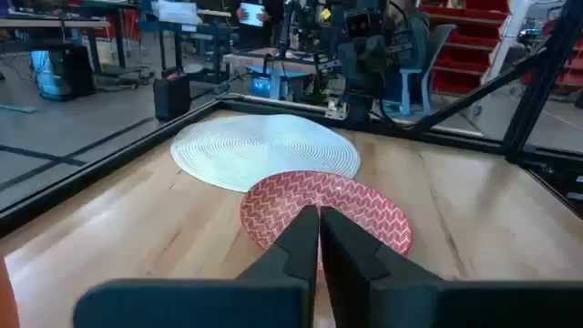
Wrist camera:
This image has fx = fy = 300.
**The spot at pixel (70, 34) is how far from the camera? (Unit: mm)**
approximately 3410 millimetres

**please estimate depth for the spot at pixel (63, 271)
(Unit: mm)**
approximately 284 millimetres

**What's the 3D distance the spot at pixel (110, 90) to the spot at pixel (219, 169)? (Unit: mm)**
approximately 4233 millimetres

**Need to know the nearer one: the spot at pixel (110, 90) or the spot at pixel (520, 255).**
the spot at pixel (520, 255)

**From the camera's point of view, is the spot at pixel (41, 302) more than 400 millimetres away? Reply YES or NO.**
NO

